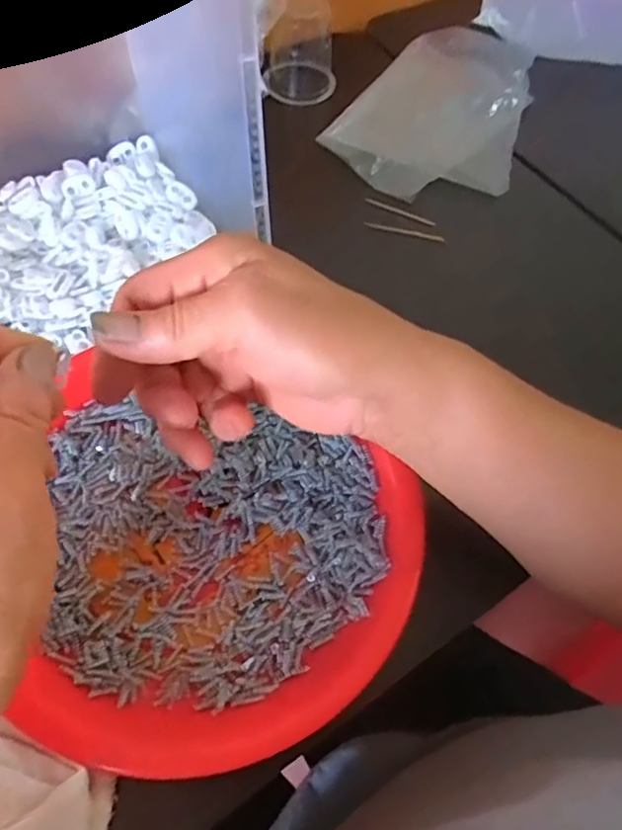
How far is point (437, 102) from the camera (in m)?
0.505
